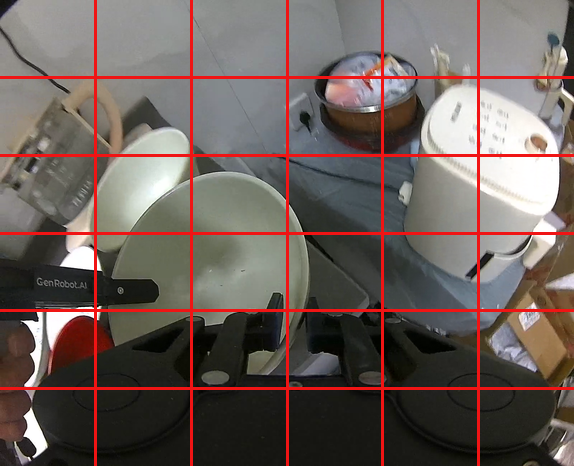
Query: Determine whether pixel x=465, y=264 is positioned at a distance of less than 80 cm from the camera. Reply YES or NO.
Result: YES
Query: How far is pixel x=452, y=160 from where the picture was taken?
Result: 23.1 cm
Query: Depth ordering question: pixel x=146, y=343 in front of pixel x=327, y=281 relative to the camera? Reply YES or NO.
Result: YES
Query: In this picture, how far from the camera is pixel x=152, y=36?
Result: 32.5 cm
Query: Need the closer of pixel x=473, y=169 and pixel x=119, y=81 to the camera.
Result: pixel x=473, y=169
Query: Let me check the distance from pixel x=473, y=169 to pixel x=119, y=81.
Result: 54.5 cm
